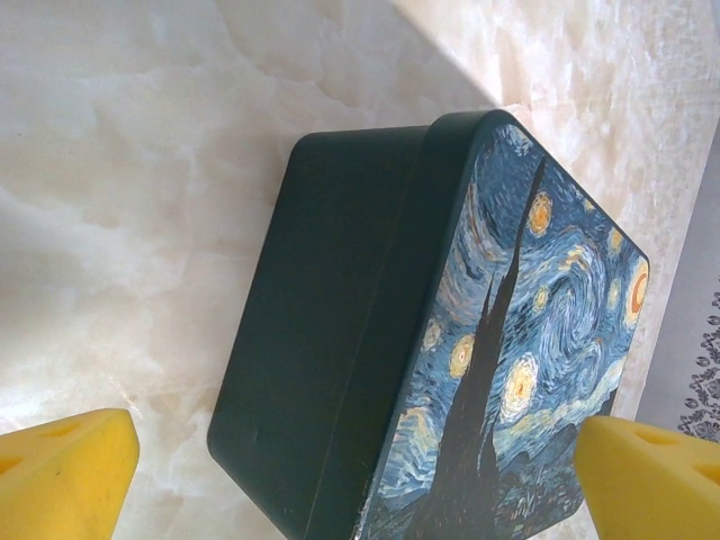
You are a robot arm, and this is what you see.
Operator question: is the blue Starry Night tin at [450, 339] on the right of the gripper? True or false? true
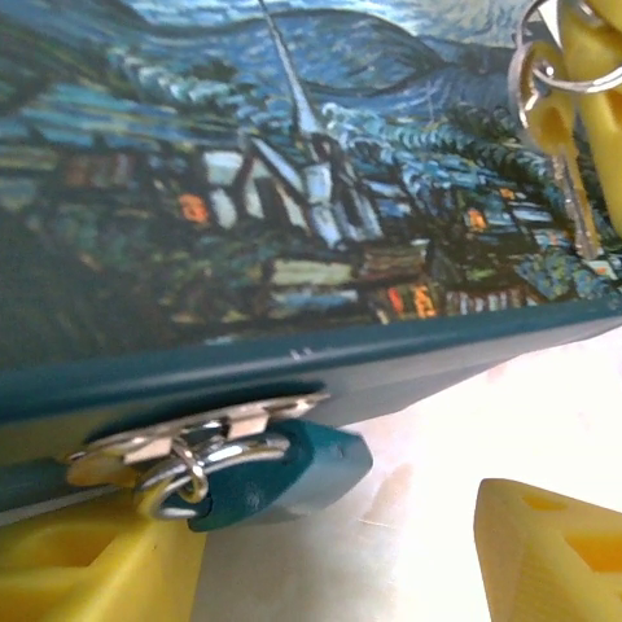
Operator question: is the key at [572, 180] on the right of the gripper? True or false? true
